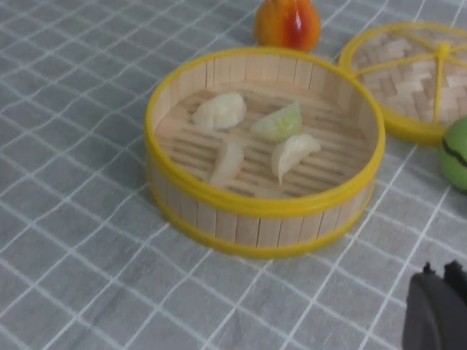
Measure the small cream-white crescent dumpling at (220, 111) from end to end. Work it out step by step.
Actual size ≈ 5.4 cm
Edges: (193, 121), (244, 104)
Size in the image = sqrt((244 - 193)^2 + (121 - 104)^2) = 54 px
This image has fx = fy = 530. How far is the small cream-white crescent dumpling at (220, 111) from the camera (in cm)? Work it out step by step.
Depth = focal length * actual size / size in the image = 530 * 5.4 / 54 = 53.0 cm
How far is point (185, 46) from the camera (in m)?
0.69
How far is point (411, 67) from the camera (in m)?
0.61
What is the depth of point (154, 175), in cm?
47.1
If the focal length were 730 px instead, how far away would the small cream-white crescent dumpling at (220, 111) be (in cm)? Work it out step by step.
Depth = focal length * actual size / size in the image = 730 * 5.4 / 54 = 73.0 cm
